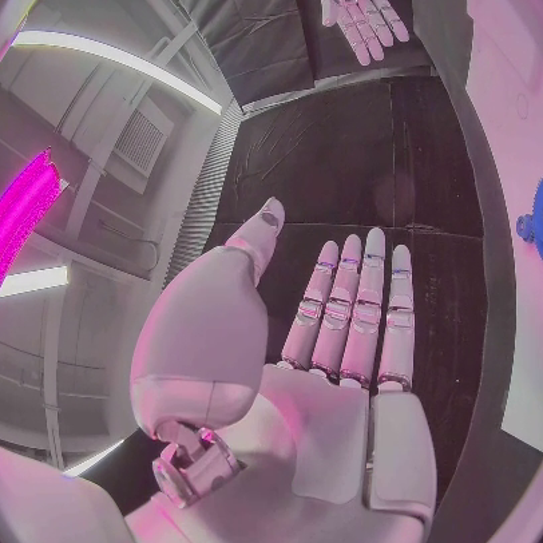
[request] Checking: how far is the point at (262, 147) from my camera right now?
[reply] 1.03 metres
[request] Give an estimate of the distance between the point at (285, 138) and the point at (137, 224).
[reply] 1.52 metres
[request] please estimate depth for the point at (114, 220)
[reply] 1.36 metres
[request] Is it more than 4 metres from the camera to the point at (207, 87)?
[reply] No
[request] The point at (175, 109) — depth?
[reply] 1.55 metres
[request] Range to the point at (285, 138)?
[reply] 0.96 metres
